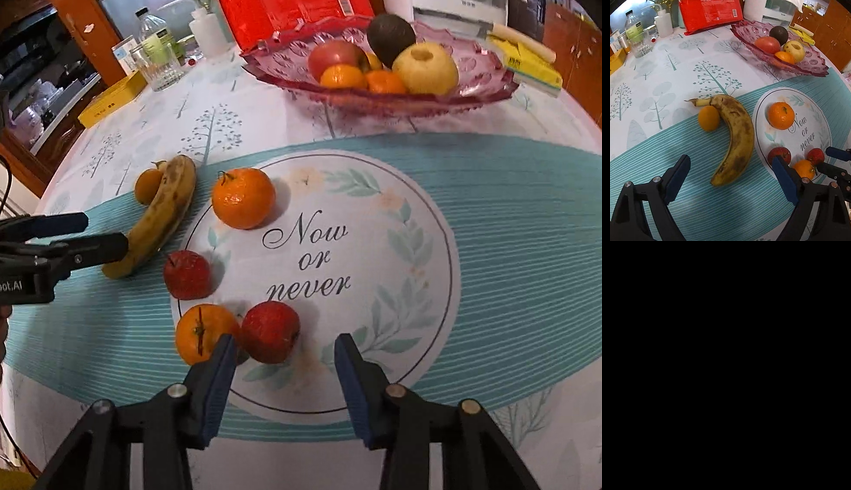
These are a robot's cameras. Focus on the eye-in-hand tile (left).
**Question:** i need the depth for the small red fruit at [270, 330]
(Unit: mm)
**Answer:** The camera is 122 mm from the small red fruit at [270, 330].

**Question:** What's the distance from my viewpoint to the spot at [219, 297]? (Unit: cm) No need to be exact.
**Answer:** Depth: 17 cm.

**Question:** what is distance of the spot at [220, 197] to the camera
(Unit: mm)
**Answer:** The depth is 169 mm.

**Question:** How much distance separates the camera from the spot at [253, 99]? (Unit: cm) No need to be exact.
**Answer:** Looks like 29 cm.

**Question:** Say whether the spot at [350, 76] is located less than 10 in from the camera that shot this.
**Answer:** yes

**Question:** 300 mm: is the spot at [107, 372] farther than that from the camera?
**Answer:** no

